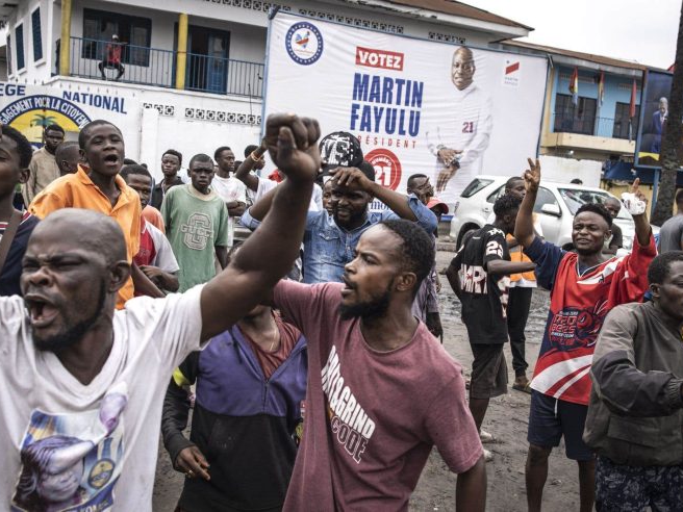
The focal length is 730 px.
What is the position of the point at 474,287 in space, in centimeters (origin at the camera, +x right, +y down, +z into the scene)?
(101, 24, 555)

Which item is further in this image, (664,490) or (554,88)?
(554,88)

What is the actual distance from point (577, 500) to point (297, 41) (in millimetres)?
11680

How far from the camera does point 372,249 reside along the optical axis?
2.45 m

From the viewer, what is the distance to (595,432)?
10.8 feet

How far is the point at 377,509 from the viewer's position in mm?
2279

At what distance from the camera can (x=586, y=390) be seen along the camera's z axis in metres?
4.10

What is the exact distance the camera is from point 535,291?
480 inches

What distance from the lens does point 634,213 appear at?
12.9 ft

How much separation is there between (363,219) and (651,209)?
72.6 ft

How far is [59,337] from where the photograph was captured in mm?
1676

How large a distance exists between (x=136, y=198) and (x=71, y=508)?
8.88 feet

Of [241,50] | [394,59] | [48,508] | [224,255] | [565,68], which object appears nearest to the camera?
[48,508]

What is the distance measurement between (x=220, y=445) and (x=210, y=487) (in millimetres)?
168

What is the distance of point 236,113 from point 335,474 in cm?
1777

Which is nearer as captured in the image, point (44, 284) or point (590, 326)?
point (44, 284)

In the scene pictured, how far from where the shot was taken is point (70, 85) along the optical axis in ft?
60.2

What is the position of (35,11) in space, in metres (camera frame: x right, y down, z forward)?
(-9.31, -7.44, 22.23)

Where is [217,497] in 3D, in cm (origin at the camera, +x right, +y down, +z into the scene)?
(-46, 89, 269)

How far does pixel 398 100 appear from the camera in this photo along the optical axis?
15.9m

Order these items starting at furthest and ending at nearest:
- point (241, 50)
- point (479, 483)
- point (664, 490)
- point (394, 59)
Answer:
point (241, 50), point (394, 59), point (664, 490), point (479, 483)

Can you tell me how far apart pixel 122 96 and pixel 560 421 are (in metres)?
13.6

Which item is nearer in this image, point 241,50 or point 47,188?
point 47,188
